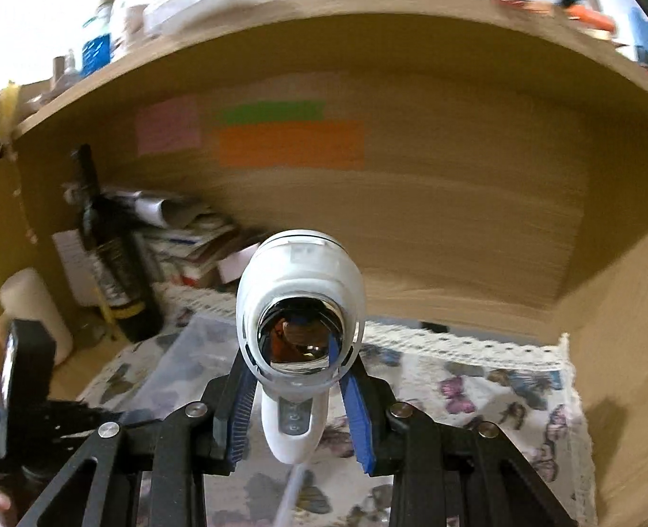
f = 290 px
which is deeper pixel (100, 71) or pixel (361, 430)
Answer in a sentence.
Pixel (100, 71) is farther.

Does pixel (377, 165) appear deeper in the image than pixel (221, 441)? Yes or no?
Yes

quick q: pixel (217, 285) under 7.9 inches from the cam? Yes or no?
No

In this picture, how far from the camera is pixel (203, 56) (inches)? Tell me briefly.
6.3 inches from the camera.

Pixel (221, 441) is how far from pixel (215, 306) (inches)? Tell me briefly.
About 13.0 inches, straight-line.

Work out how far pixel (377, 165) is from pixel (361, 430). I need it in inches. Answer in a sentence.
I'd say 12.5 inches.

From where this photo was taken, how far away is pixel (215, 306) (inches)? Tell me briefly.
Estimated at 14.6 inches.

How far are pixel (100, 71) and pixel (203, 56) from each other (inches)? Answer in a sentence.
It comes to 3.4 inches.

